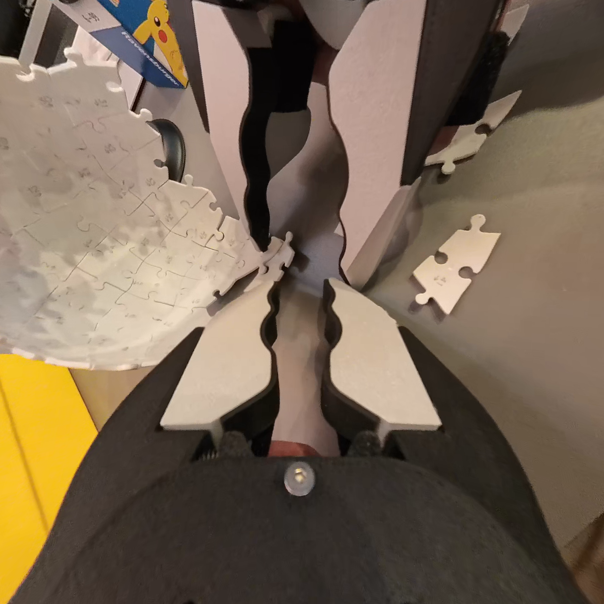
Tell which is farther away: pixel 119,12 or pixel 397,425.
pixel 119,12

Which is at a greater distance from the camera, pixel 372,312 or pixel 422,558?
pixel 372,312

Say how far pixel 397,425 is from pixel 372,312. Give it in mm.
47

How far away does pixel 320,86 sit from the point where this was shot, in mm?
157

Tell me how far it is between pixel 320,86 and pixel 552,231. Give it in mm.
149

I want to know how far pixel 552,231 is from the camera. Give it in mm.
105

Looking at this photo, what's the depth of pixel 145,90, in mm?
236

